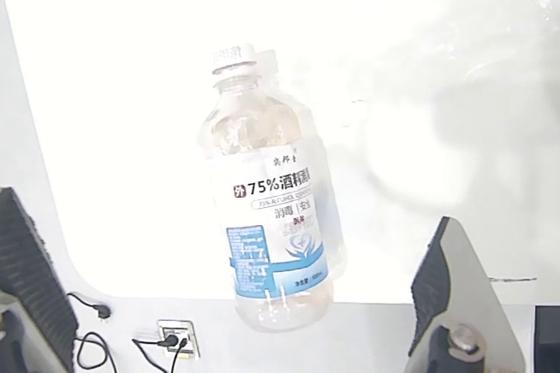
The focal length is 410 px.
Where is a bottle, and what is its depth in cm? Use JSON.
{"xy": [255, 151], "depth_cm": 23.9}
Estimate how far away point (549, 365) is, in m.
0.603
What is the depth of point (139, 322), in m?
1.169
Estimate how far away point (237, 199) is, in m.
0.244
